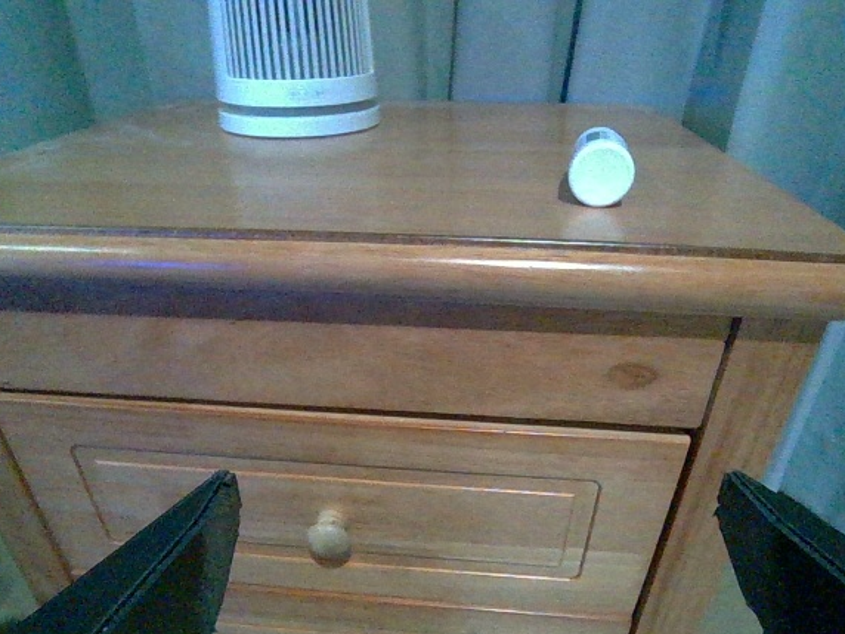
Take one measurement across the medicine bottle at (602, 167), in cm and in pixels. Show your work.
Physical span: about 3.0 cm
Edge pixels: (568, 167), (634, 167)
Span in the image = 634 - 568 = 66 px
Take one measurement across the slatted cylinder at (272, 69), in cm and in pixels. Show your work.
Physical span: about 11.7 cm
Edge pixels: (214, 69), (373, 69)
Span in the image = 373 - 214 = 159 px
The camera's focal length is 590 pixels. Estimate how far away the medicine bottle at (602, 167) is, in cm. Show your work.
Depth = focal length * physical span / span in the image = 590 * 3.0 / 66 = 26.8 cm
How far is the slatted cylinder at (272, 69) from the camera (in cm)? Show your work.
Depth = focal length * physical span / span in the image = 590 * 11.7 / 159 = 43.4 cm
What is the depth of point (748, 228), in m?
0.256
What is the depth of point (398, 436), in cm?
29.7
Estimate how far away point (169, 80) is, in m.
0.602
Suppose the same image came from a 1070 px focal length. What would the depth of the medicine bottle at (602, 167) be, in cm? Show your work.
Depth = focal length * physical span / span in the image = 1070 * 3.0 / 66 = 48.6 cm
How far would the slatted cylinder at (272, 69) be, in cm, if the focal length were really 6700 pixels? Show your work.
Depth = focal length * physical span / span in the image = 6700 * 11.7 / 159 = 493.0 cm
